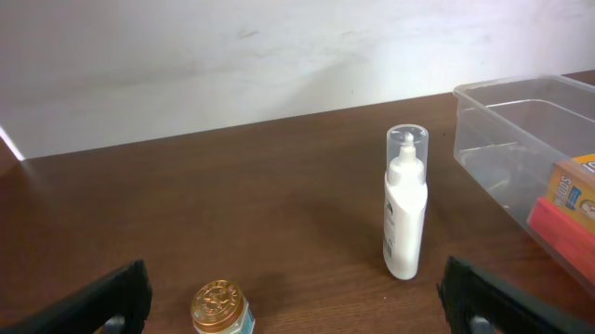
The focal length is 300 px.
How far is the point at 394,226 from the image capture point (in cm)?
24.1

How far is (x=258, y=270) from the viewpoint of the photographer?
30.8 centimetres

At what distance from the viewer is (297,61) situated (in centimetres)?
57.3

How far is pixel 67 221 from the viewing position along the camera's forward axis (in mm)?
425

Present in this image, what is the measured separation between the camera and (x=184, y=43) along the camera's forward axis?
54.1cm

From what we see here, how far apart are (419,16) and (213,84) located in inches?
15.90

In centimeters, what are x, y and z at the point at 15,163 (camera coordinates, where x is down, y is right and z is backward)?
(-0.9, -58.7, -62.0)

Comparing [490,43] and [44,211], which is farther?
[490,43]

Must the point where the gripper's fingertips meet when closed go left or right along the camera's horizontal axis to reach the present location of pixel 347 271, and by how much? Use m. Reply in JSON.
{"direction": "right", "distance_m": 0.048}

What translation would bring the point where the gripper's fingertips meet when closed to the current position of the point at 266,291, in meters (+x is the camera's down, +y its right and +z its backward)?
(0.084, -0.029, -0.190)

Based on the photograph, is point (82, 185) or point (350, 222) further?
point (82, 185)

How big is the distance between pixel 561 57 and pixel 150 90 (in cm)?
82.5

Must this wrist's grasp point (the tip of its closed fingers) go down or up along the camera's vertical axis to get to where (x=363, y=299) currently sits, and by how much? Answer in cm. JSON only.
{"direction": "down", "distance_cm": 8.3}

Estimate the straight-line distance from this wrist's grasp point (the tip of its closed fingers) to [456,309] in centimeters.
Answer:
4.9

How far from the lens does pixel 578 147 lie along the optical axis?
0.358 metres

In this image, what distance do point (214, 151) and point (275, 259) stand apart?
0.290 metres

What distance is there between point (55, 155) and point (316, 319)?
26.17 inches

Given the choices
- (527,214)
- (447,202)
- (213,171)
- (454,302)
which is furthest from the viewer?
(213,171)

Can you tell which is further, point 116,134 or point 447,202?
point 116,134

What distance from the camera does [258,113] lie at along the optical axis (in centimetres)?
62.1

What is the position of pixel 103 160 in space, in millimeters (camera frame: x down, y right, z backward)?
(-15, -376, -579)

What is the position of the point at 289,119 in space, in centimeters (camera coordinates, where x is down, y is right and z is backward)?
(-10.0, -1.8, -62.2)

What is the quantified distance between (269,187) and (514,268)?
29.2 cm

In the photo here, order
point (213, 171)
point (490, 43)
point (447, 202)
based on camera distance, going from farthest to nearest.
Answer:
point (490, 43) → point (213, 171) → point (447, 202)

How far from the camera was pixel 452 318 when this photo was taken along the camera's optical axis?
0.293 feet

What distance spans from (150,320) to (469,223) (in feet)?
1.097

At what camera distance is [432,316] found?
24.5cm
